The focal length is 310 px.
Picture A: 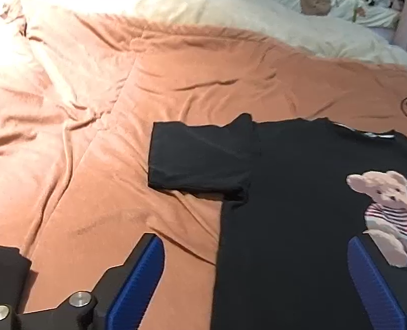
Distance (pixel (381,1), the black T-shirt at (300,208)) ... 64.4in
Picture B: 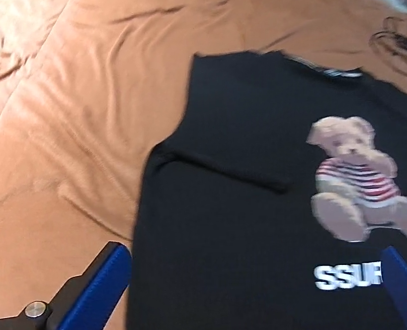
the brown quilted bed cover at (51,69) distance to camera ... 17.3in
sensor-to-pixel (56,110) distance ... 15.2in
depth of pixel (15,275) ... 9.9in
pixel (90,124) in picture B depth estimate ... 15.0in
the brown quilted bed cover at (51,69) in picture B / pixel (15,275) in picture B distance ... 12.9in
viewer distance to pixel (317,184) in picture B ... 14.3in
